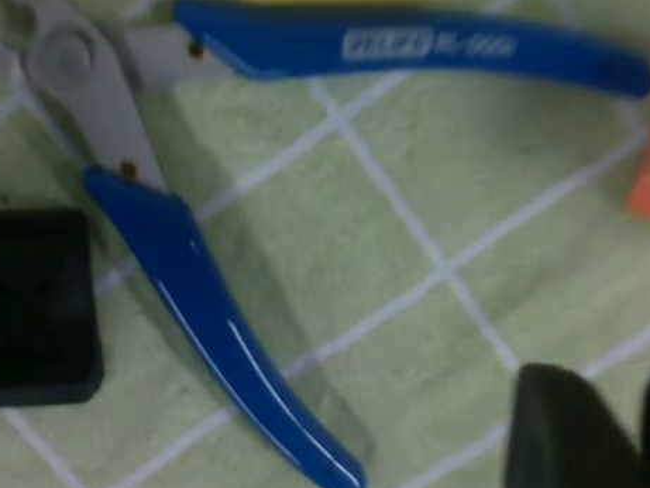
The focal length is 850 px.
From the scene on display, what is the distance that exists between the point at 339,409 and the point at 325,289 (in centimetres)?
2.9

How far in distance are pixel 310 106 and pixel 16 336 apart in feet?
0.248

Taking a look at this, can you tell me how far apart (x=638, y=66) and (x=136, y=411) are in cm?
12.7

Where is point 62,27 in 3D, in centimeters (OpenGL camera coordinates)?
(-5.0, 4.1, -16.3)

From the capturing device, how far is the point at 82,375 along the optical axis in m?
0.175

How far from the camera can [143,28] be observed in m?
0.166

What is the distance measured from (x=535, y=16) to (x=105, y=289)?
105mm

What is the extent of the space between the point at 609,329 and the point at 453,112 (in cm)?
6.0

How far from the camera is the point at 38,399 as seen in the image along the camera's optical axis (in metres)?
0.174

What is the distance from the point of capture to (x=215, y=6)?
0.164 meters

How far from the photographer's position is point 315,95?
17.5 cm

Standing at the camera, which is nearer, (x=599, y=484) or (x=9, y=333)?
(x=599, y=484)

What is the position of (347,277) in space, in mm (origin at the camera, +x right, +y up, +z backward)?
(5, -7, -186)

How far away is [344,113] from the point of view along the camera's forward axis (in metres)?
0.177

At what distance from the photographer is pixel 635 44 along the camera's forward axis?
177mm

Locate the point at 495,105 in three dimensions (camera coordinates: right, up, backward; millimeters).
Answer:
(35, 28, -178)

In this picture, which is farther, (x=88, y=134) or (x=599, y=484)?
(x=88, y=134)

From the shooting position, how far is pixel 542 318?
0.626 feet

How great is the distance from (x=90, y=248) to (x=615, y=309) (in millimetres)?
114

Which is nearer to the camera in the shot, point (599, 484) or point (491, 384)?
point (599, 484)

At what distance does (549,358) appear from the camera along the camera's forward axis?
19.4 cm
